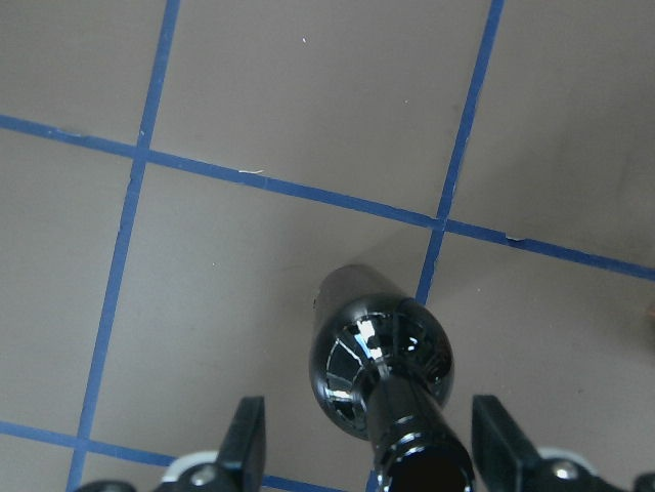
[request] Report the depth value at the spot at pixel (x=627, y=213). Give it in inches.
[reply] 15 in.
[request] Can you tell how far the spot at pixel (x=567, y=330) is from the camera, in inches?
[reply] 16 in.
[request] Of the spot at pixel (x=509, y=322) and the spot at pixel (x=423, y=444), which lies nearer to the camera?
[reply] The spot at pixel (x=423, y=444).
[request] Please determine how far apart the spot at pixel (x=284, y=240) and the spot at pixel (x=567, y=330) are. Give it in inches.
[reply] 10 in.
[request] Can you tell how far the spot at pixel (x=284, y=240) is from the camera, in inches?
[reply] 15 in.
[request] Quick one: depth of the spot at pixel (x=195, y=235), in inches?
[reply] 15 in.
[request] depth from camera for the spot at pixel (x=432, y=99)
Give it in inches.
[reply] 15 in.
